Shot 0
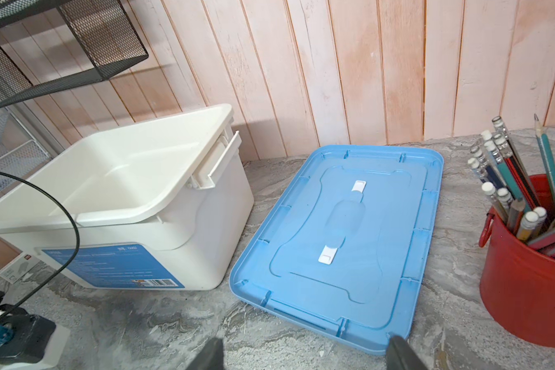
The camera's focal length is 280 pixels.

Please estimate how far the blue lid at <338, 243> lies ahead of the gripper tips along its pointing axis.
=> Roughly 25.8 centimeters.
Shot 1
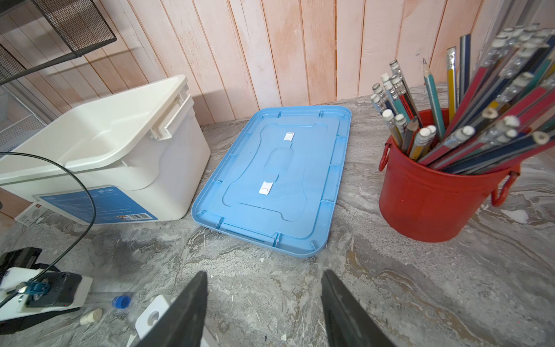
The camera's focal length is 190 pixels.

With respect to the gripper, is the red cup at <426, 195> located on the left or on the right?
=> Right.
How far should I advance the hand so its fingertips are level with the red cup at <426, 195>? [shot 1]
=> Roughly 9.6 centimeters.
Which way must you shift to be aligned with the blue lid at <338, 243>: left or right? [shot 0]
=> Right.
